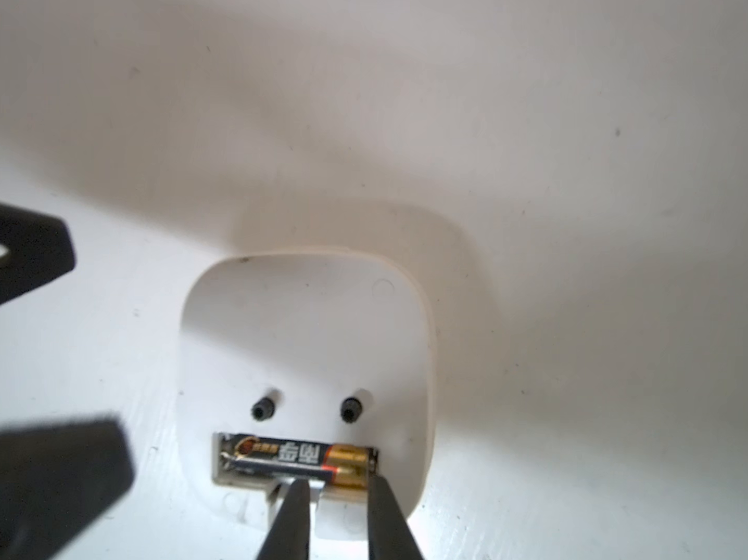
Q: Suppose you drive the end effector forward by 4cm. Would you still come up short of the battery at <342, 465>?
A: no
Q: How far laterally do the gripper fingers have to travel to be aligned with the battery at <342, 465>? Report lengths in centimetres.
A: right: 0.3cm
